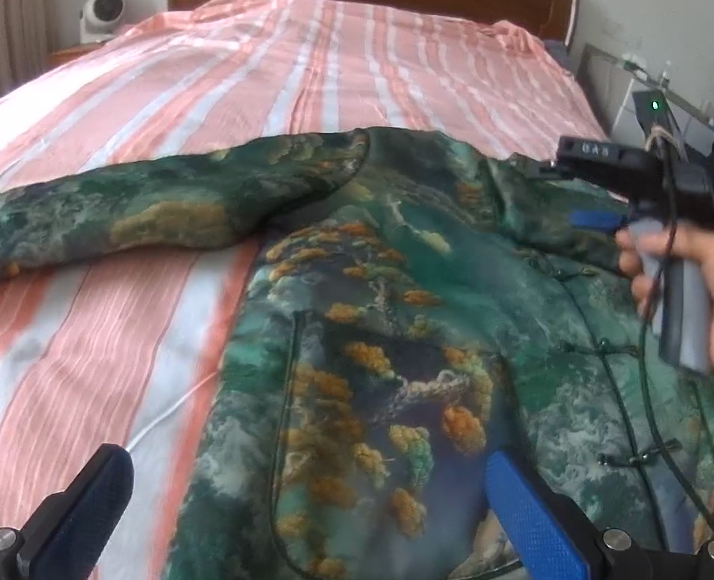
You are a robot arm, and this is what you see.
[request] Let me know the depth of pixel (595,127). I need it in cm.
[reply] 128.1 cm
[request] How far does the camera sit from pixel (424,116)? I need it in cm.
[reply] 74.2 cm
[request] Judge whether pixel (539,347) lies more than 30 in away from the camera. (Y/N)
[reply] N
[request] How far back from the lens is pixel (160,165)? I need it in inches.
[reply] 15.0 in
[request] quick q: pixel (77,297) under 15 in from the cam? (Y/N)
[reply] Y
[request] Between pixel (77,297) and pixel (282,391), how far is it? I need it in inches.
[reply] 7.2 in
